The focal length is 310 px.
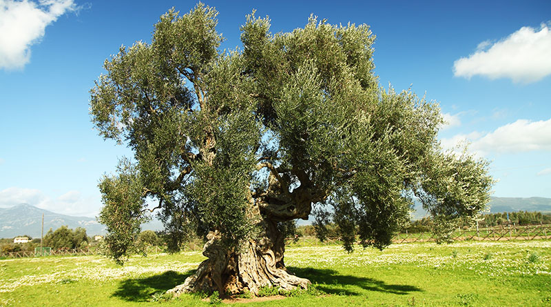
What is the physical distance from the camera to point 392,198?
17.1 metres

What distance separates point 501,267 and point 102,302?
27.3 meters

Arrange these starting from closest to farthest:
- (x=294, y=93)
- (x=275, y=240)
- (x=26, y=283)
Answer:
(x=294, y=93) → (x=275, y=240) → (x=26, y=283)

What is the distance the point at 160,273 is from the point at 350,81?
25.7m

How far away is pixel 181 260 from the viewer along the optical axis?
44656mm

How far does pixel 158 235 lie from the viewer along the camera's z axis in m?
24.6

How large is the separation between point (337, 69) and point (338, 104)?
4064mm

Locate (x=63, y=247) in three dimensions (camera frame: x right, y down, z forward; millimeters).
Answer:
(-52674, 23296, 77000)

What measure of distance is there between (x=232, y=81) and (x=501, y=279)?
20944 millimetres

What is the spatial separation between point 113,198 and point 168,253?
9.90 meters

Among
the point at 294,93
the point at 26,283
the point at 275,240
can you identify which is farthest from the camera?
the point at 26,283

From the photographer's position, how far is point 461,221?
59.6 ft

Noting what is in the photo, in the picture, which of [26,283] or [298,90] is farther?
[26,283]

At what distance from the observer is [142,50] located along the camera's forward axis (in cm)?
2078

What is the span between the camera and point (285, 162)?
59.6ft

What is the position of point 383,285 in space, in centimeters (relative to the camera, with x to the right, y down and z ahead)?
(731, 892, 2100)

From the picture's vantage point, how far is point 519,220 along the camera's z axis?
76.0 m

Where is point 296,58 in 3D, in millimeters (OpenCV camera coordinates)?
(1439, -6462, 21203)

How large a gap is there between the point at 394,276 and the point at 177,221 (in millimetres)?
17126

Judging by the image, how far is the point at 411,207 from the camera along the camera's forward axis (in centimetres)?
1886

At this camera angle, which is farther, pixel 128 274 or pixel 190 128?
pixel 128 274

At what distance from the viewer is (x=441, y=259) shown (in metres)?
28.8
